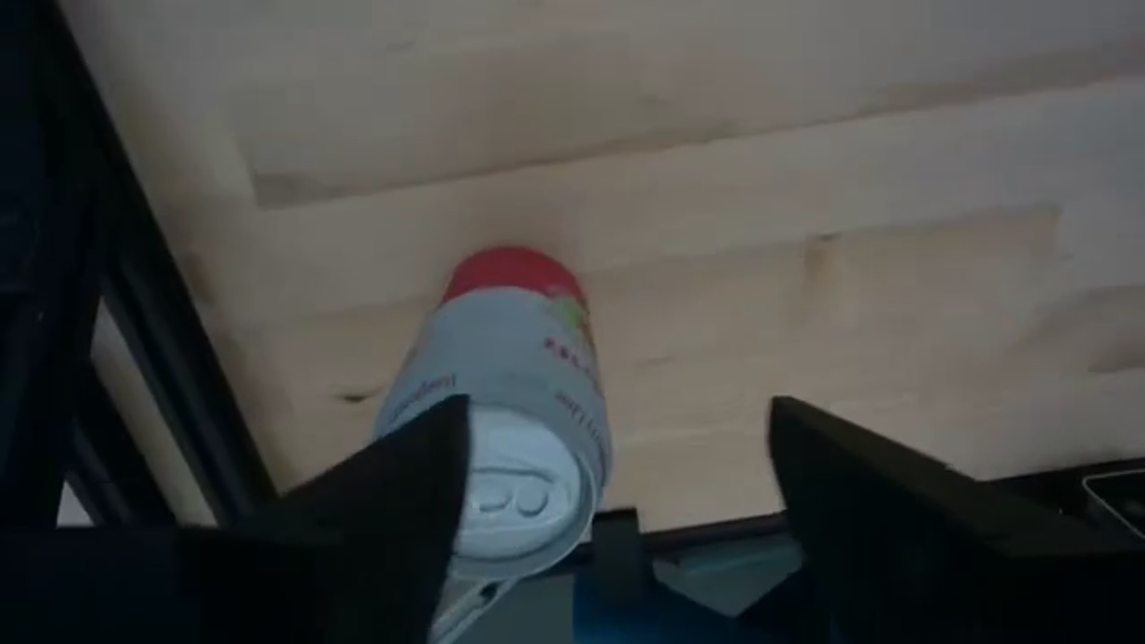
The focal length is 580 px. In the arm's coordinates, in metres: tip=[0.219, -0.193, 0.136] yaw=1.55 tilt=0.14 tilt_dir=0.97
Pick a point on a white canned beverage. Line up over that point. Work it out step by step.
White canned beverage: at (503, 349)
Going straight down, the gripper lands at: (562, 233)
Offset right in the picture ≈ -0.024 m
Offset up in the picture ≈ -0.006 m
Picture right, in the arm's axes = (cos(yaw), sin(yaw)) = (cos(1.55), sin(1.55)) = (0.021, 1.000)
Picture up, in the arm's axes = (-sin(yaw), cos(yaw)) = (-1.000, 0.021)
Move = offset right × picture right + offset up × picture up = -0.024 × (0.021, 1.000) + (-0.006) × (-1.000, 0.021) = (0.005, -0.024) m
Goal = tip + move = (0.219, -0.193) + (0.005, -0.024) = (0.224, -0.217) m
Distance to move = √(0.005² + (-0.024)²) = 0.025 m
Already lined up (within 0.02 m)? 0.025 ≥ 0.02, so no
